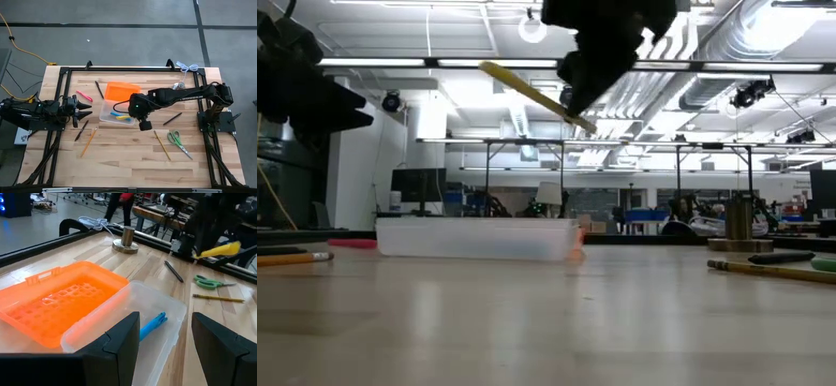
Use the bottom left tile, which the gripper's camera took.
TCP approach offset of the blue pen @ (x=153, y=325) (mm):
182
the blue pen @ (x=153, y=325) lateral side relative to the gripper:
left
